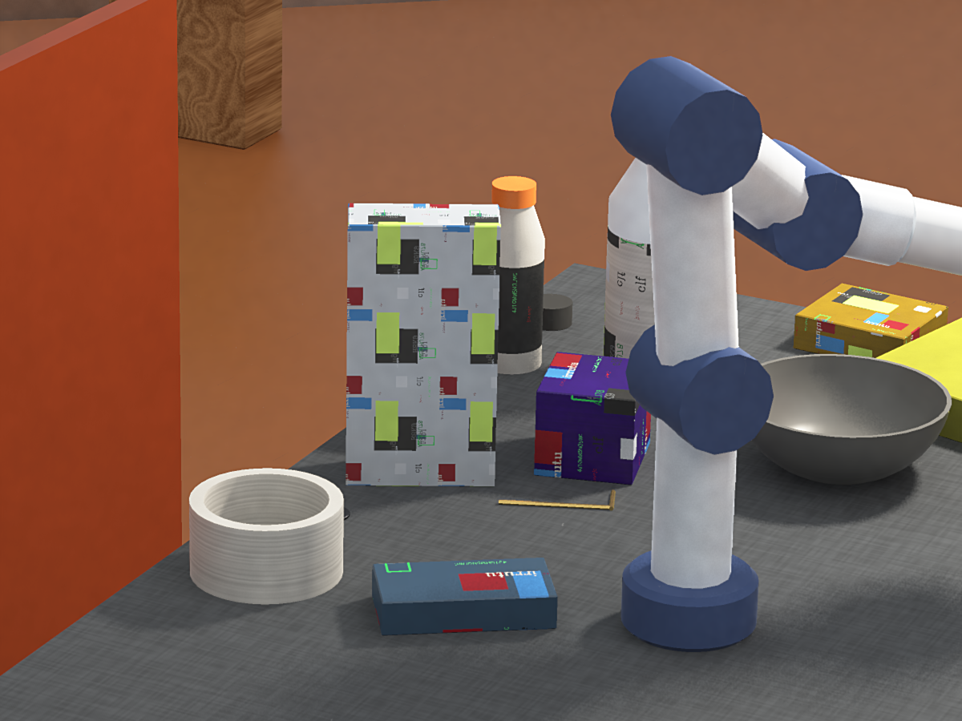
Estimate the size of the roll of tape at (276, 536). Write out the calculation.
True span ≈ 9.2 cm
Endpoints: (189, 536), (342, 536)
Span in the image = 342 - 189 = 153 px
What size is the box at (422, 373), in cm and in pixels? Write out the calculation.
True span ≈ 18.2 cm
Endpoints: (421, 485), (424, 204)
Span in the image = sqrt((424 - 421)^2 + (485 - 204)^2) = 281 px
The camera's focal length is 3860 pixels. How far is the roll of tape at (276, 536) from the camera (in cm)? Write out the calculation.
Depth = focal length * true span / span in the image = 3860 * 9.2 / 153 = 232.1 cm
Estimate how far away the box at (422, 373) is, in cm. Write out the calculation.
Depth = focal length * true span / span in the image = 3860 * 18.2 / 281 = 250.0 cm
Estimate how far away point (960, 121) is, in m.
5.15
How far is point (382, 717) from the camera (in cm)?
216.7
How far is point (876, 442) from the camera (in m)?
2.43
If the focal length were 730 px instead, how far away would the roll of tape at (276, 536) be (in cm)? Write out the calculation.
Depth = focal length * true span / span in the image = 730 * 9.2 / 153 = 43.9 cm
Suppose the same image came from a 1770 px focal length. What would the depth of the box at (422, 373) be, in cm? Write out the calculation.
Depth = focal length * true span / span in the image = 1770 * 18.2 / 281 = 114.6 cm
